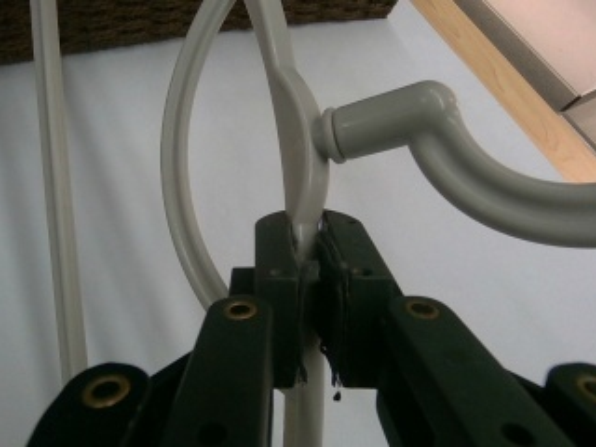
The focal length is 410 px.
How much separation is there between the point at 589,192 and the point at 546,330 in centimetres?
26.5

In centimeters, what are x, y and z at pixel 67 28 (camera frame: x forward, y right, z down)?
(25.6, -15.2, -12.9)

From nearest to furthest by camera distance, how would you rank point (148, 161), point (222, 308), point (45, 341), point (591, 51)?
1. point (222, 308)
2. point (45, 341)
3. point (148, 161)
4. point (591, 51)

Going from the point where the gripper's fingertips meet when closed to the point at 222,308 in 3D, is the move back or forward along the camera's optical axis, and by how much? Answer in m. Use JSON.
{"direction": "back", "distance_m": 0.042}

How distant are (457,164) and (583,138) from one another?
67.33 inches

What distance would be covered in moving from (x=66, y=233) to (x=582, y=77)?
1.74 meters

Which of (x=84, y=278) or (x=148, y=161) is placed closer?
(x=84, y=278)

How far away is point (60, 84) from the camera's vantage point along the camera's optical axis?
0.855 feet

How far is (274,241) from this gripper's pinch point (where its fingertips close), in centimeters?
2.3

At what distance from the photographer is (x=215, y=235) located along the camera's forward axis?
0.25 metres

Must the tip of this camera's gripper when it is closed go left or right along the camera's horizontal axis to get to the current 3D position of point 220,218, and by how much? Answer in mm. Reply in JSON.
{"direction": "left", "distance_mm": 51}

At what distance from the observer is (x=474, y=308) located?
28.5 cm

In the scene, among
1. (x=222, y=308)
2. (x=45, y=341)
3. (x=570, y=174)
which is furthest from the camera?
(x=570, y=174)

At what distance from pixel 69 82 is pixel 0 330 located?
0.17 metres

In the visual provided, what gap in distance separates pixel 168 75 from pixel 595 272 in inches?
14.57

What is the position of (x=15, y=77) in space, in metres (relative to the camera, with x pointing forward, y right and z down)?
(0.257, -0.189, -0.098)

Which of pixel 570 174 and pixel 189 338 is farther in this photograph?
pixel 570 174

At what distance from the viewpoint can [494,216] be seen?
8.3 centimetres

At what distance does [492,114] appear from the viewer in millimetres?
395

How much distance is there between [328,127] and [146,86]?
0.788ft

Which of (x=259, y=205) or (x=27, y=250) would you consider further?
(x=259, y=205)

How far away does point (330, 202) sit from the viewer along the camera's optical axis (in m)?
0.29

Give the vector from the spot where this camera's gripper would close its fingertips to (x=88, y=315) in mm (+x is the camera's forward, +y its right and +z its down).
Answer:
(97, -114, 41)

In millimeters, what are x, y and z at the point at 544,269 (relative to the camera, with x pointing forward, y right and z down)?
(323, 190, 35)

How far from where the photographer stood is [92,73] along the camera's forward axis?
0.907 ft

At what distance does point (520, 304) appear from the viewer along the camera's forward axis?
30.0cm

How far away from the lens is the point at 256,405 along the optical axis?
51mm
